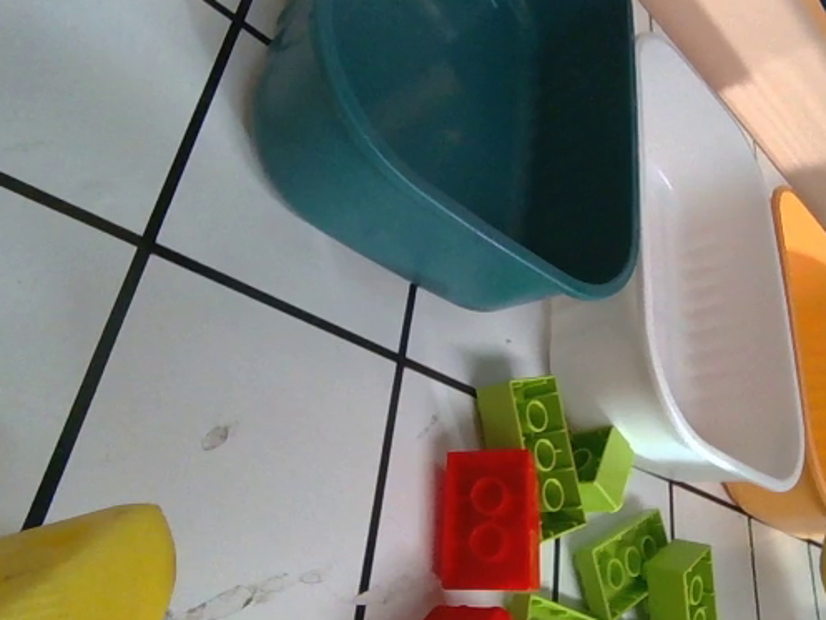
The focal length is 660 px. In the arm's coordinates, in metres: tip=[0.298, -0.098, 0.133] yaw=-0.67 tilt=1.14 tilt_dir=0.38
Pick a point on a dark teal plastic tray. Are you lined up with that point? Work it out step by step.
Dark teal plastic tray: at (446, 108)
Spot straight below the gripper: (142, 567)
Offset right in the image: about 0.092 m
Offset up in the image: about 0.208 m
Image right, in the arm's axes = (cos(yaw), sin(yaw)) = (cos(-0.67), sin(-0.67)) = (0.784, -0.621)
Image up, in the arm's axes = (-sin(yaw), cos(yaw)) = (0.621, 0.784)
Move = offset right * image right + offset up * image up = 0.092 * (0.784, -0.621) + 0.208 * (0.621, 0.784) = (0.201, 0.106) m
Goal = tip + move = (0.298, -0.098) + (0.201, 0.106) = (0.499, 0.008) m
Length of the move = sqrt(0.201^2 + 0.106^2) = 0.227 m
Lined up (within 0.02 m)? 0.227 >= 0.02, so no
